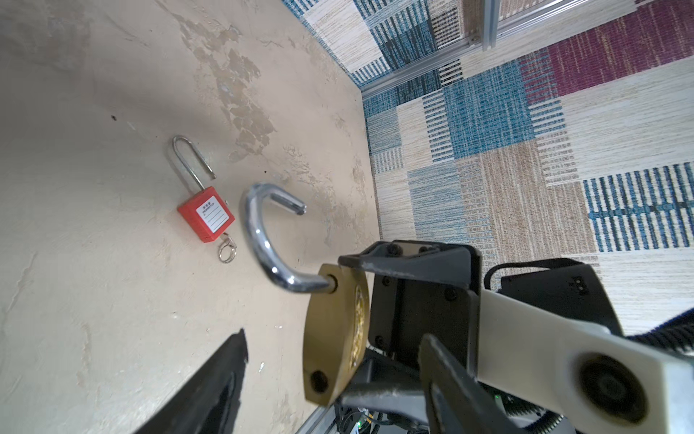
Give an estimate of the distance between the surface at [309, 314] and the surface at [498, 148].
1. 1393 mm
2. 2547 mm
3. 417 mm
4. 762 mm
4.
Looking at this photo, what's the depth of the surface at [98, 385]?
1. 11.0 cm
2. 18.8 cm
2.
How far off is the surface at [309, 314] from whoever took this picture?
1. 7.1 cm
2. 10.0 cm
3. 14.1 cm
2.
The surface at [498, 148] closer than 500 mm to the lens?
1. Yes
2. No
2.
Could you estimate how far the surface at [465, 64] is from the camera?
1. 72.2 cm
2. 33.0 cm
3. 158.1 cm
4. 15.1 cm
1.
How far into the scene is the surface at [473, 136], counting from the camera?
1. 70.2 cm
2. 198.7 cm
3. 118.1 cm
1.
